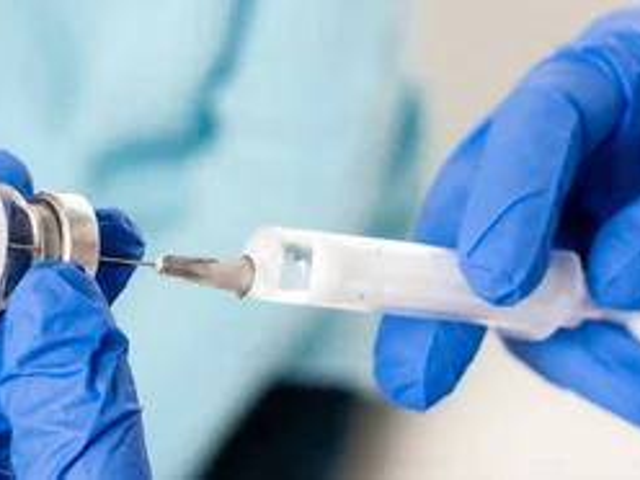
Check whether the width of the syringe at pixel [383, 280] is under 1 inch. Reply YES or NO.
YES
